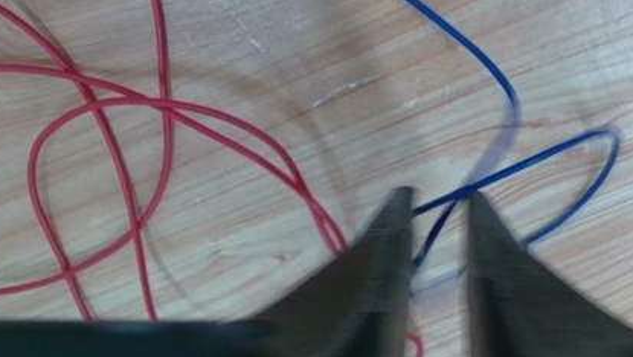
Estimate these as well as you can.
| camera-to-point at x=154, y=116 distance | 17.7 cm |
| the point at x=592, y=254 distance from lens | 18.8 cm |
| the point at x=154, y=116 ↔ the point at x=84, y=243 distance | 4.5 cm |
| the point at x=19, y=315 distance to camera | 21.0 cm |
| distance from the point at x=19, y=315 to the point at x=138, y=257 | 4.3 cm |
